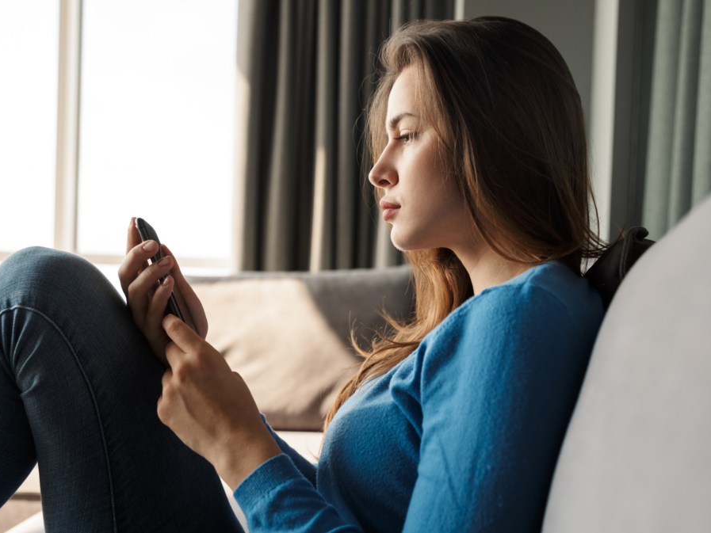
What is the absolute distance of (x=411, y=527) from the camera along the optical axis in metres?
0.69

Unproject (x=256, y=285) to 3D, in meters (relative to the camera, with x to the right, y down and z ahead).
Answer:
(-0.31, 0.06, 2.29)

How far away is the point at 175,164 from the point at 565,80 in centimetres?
287

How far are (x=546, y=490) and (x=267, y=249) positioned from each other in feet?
8.69

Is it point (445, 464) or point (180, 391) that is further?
point (180, 391)

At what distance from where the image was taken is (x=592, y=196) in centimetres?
104

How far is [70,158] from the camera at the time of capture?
3522mm

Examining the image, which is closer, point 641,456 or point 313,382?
point 641,456

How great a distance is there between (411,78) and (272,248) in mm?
2191

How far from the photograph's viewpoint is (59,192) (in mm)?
3534

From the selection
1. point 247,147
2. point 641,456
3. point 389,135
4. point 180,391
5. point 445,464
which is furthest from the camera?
point 247,147

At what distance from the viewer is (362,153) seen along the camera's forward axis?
316 centimetres

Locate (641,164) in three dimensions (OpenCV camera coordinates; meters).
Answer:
(0.96, -0.34, 2.46)

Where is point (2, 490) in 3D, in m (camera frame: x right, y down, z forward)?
(-0.46, 0.30, 0.97)

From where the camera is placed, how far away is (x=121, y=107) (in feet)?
11.8

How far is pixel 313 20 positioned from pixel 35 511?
7.55 ft

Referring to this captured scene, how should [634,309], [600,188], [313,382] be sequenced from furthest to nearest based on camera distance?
[600,188]
[313,382]
[634,309]

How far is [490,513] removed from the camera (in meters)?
0.64

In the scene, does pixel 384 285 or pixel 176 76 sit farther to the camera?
pixel 176 76

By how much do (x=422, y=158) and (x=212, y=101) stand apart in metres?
2.81

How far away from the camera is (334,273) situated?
230cm

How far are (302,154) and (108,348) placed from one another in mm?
2389

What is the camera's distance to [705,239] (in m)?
0.44
